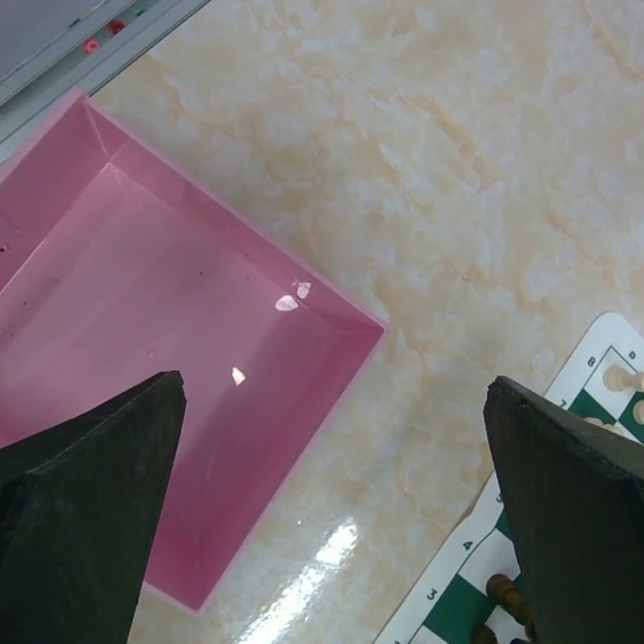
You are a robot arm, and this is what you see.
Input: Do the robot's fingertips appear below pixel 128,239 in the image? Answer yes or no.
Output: Yes.
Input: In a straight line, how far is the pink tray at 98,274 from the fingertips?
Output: Around 18.0 centimetres to the pink tray at 98,274.
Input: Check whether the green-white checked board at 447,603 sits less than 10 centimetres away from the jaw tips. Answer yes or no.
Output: No
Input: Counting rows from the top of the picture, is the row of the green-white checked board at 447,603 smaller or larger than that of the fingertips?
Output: The row number is larger for the green-white checked board at 447,603.
